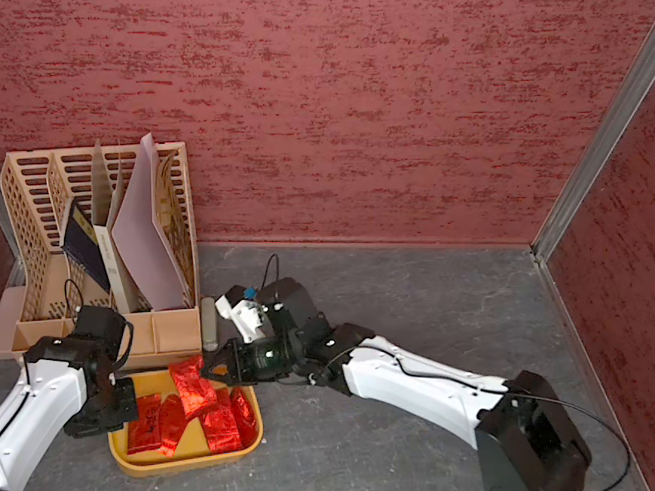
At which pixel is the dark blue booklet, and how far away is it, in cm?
(80, 234), 97.3 cm
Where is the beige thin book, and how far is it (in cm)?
(119, 295), 95.4 cm
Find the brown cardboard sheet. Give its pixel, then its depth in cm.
(99, 168), 101.9 cm
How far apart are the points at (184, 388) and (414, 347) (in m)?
0.49
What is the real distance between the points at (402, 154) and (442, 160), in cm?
8.7
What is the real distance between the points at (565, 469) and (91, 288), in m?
0.88
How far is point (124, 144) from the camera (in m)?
1.06
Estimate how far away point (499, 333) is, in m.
1.09
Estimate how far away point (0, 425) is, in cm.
50.5
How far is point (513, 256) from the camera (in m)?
1.22
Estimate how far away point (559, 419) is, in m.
0.53
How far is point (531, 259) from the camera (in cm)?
123.9
